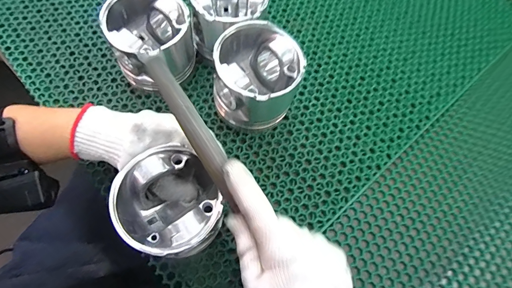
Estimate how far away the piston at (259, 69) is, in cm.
34.8
